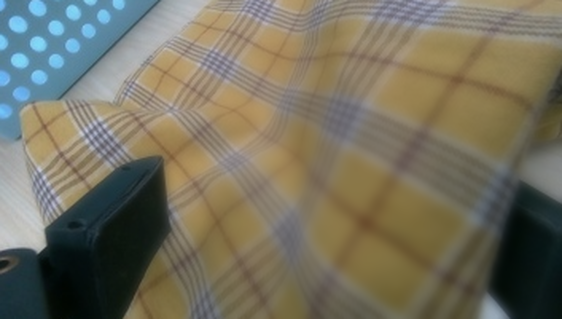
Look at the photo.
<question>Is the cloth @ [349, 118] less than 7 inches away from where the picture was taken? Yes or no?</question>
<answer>yes</answer>
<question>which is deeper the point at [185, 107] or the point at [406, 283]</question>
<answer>The point at [185, 107] is the farther one.</answer>
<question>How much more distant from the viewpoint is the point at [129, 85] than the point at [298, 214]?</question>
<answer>It's 3.1 inches farther away.</answer>
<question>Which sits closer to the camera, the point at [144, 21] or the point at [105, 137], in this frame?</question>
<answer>The point at [105, 137] is the nearer one.</answer>
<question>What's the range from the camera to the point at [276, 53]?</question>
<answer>Somewhere near 5.7 inches.</answer>
